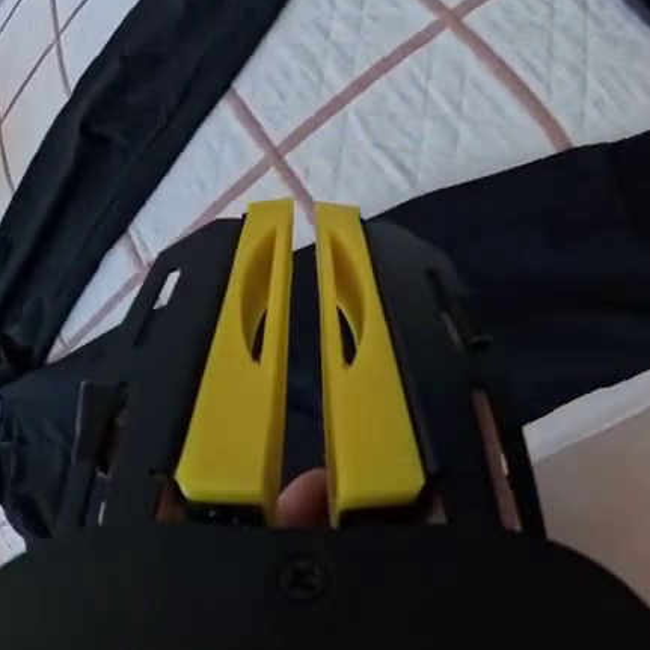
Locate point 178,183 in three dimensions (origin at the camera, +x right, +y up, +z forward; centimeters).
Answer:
(-15.4, 14.5, 40.8)

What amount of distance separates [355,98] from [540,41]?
0.16 m

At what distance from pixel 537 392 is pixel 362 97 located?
0.28 m

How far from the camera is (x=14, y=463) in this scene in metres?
0.57

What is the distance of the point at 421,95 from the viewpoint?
30.4 cm

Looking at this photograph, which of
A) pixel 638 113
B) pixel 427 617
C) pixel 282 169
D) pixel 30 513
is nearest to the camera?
pixel 427 617

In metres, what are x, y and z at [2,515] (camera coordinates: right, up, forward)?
(-0.711, -0.454, 0.741)

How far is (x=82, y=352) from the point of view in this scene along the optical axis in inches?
18.66

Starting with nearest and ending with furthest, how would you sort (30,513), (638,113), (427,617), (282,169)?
(427,617) < (638,113) < (282,169) < (30,513)

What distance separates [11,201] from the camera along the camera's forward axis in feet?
1.71

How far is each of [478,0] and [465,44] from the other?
45mm

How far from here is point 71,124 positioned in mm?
434

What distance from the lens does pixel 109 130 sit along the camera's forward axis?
41.5 centimetres

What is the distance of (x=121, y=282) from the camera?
459 millimetres

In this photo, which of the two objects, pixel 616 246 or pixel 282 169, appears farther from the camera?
pixel 282 169

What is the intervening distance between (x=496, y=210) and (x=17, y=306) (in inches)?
25.39

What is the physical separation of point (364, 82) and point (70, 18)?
501mm

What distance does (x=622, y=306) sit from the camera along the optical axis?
263 mm

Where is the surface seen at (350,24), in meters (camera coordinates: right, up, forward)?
(0.025, 0.265, 0.314)

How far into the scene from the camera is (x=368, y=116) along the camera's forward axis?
1.062 ft

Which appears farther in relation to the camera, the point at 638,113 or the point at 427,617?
the point at 638,113

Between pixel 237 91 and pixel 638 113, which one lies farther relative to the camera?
pixel 237 91

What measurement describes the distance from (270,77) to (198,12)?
12.7 cm
